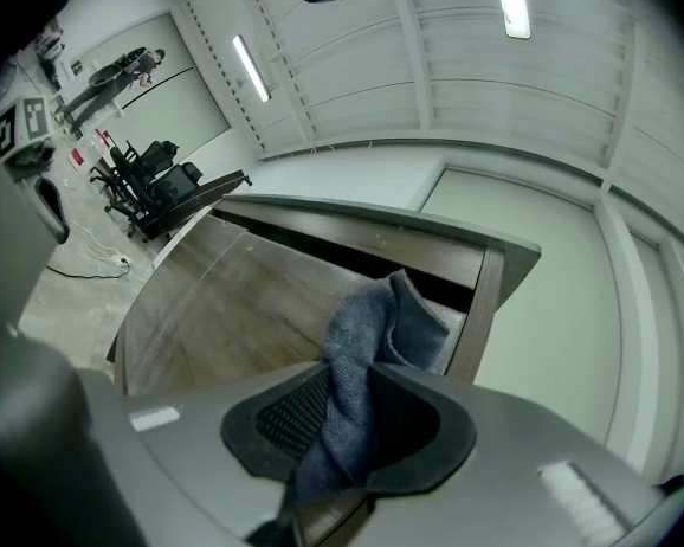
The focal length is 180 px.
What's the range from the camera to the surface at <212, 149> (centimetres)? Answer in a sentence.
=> Along the camera's viewing axis, the surface at <212, 149> is 266.7 cm out.
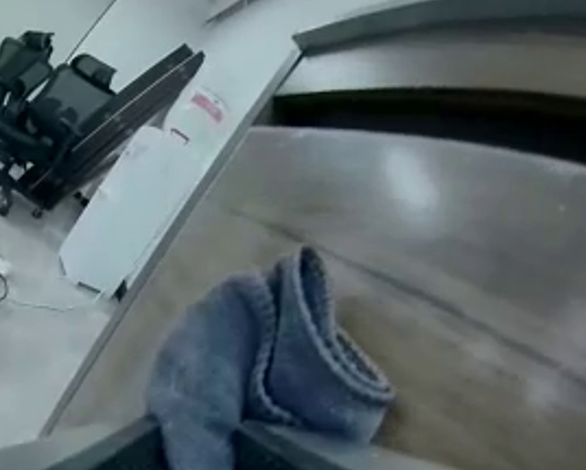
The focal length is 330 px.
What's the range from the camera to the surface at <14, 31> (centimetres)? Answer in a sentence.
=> Along the camera's viewing axis, the surface at <14, 31> is 224.1 cm out.
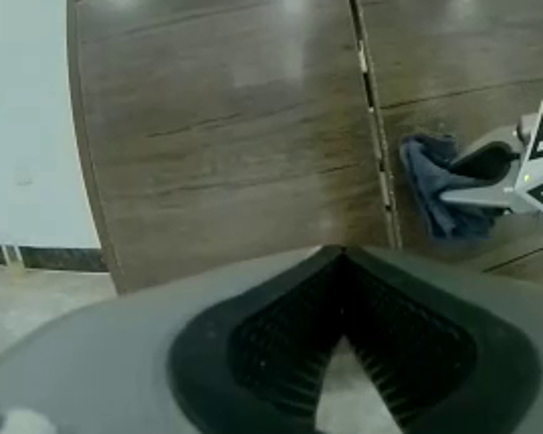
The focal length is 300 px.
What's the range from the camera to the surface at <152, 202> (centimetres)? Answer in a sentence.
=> Along the camera's viewing axis, the surface at <152, 202> is 39.4 cm out.
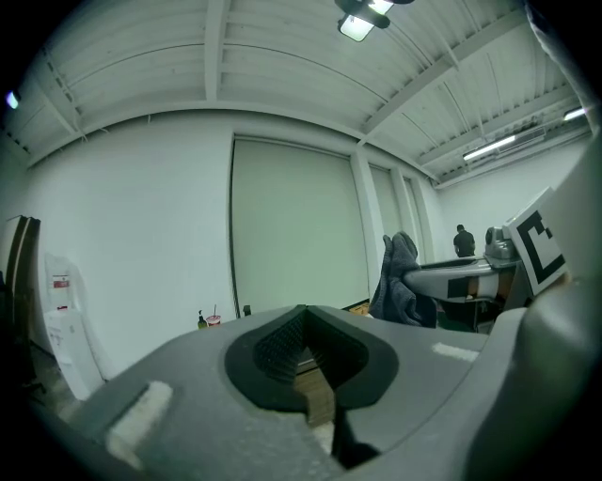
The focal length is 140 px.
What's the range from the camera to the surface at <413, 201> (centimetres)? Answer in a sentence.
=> Along the camera's viewing axis, the surface at <413, 201> is 241.7 cm out.
